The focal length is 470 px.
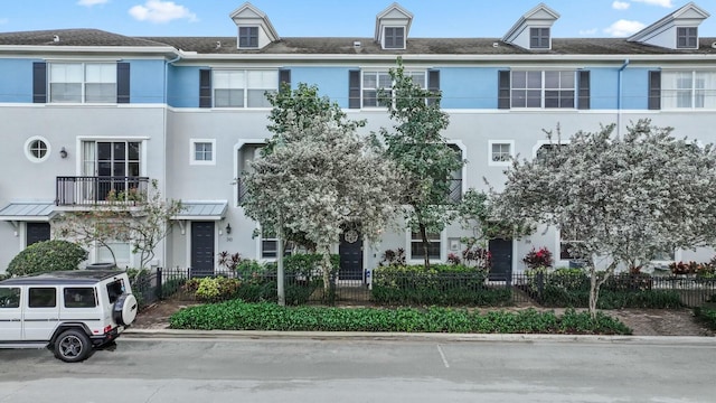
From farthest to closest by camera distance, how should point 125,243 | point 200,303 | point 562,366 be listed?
point 125,243 → point 200,303 → point 562,366

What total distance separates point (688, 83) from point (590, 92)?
3.83m

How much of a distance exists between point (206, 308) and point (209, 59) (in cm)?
1086

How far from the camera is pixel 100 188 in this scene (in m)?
17.7

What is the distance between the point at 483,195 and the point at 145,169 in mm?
12552

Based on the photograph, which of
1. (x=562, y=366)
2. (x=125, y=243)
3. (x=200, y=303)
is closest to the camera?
(x=562, y=366)

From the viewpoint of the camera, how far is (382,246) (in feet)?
61.8

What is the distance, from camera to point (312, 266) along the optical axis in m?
16.4

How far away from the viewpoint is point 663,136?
429 inches

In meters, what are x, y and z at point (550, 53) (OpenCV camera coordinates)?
(7.85, -6.03, 19.09)

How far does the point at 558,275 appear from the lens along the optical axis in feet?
48.7

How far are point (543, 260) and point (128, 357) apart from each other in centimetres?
1468

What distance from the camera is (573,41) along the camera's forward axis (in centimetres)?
2159

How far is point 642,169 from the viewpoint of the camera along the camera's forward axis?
10.2 m

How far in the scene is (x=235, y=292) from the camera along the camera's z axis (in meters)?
14.3

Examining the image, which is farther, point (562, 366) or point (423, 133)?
point (423, 133)

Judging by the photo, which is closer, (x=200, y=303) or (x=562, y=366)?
(x=562, y=366)

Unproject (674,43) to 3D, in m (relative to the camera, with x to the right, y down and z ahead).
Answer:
(13.22, -6.62, 19.64)

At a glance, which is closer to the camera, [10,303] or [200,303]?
[10,303]

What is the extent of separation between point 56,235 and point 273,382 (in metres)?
11.0

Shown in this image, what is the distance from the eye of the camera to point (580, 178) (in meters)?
10.6

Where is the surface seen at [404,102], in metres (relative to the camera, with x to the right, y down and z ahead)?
(1.53, -3.26, 15.45)

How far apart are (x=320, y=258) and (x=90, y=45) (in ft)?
38.9
